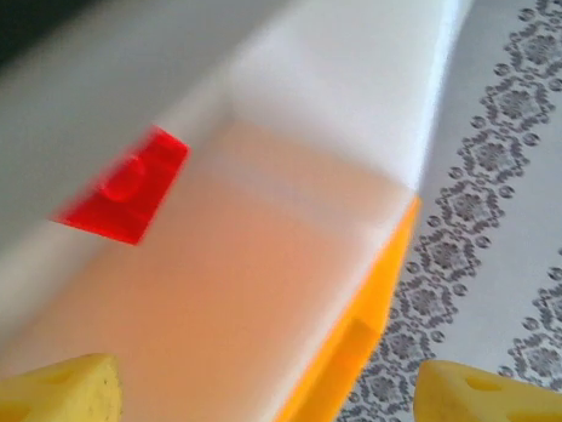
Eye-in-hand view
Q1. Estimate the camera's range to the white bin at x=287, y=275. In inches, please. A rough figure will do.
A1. around 6 in

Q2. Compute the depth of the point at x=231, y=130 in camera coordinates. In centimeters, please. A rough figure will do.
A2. around 19 cm

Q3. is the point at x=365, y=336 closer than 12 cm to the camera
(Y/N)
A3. N

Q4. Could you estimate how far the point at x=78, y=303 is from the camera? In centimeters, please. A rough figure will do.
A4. around 15 cm

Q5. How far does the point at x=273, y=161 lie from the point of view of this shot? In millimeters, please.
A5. around 175 mm

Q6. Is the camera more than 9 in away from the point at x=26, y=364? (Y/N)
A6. N

